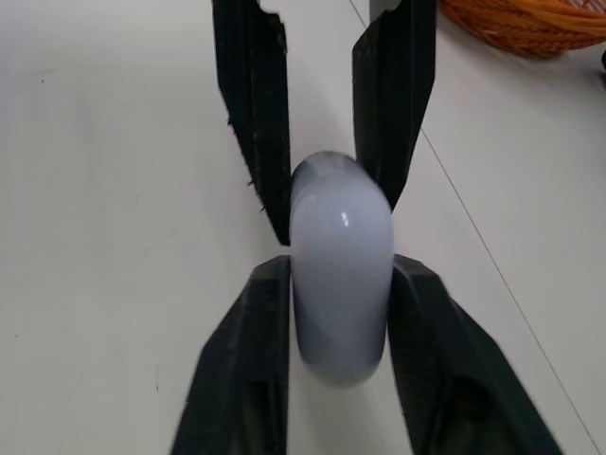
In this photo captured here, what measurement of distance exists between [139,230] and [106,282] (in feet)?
0.108

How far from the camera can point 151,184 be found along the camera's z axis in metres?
0.216

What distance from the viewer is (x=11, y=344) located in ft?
0.520

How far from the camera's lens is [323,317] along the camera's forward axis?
0.079 m

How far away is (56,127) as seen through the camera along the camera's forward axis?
218 mm

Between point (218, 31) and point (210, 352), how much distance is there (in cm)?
7.7

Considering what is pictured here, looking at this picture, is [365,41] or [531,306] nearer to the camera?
[365,41]

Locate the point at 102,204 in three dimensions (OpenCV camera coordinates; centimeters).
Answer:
(-11.2, -1.3, 20.2)

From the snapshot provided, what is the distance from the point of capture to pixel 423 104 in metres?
0.097

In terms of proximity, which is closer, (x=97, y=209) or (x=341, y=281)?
(x=341, y=281)

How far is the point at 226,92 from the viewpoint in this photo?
9.4 cm

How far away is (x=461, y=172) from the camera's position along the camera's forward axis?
29.4 centimetres

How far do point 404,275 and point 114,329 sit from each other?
15.1cm

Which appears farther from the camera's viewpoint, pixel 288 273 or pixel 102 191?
pixel 102 191

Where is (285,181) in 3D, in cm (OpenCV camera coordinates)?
(-0.5, -1.3, 10.0)

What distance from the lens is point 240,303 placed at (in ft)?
0.239

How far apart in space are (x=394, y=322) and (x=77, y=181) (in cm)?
19.8

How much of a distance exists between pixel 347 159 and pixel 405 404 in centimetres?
5.9

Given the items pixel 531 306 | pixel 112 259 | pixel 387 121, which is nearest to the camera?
pixel 387 121

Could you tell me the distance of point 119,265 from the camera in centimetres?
18.8

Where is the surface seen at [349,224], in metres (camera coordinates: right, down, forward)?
(0.009, -0.001, 0.075)

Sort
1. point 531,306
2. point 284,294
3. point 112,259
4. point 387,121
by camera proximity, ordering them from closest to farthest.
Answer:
point 284,294 → point 387,121 → point 112,259 → point 531,306
